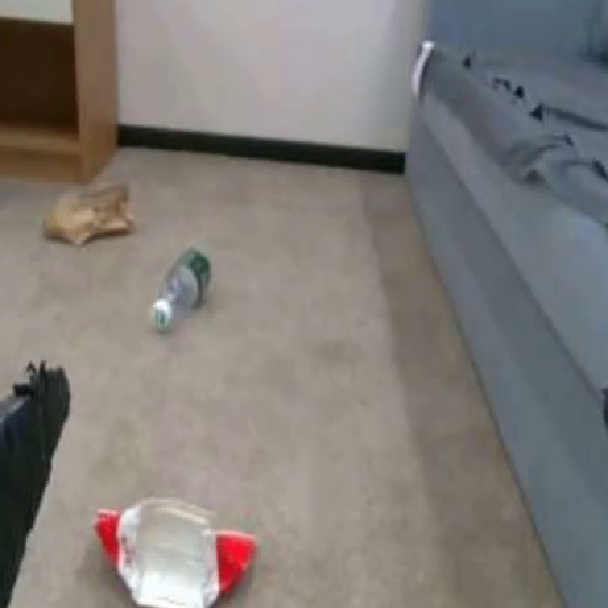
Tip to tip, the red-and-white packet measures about 14.5 cm.
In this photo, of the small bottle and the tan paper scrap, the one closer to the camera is the small bottle.
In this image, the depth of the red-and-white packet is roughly 61.3 cm.
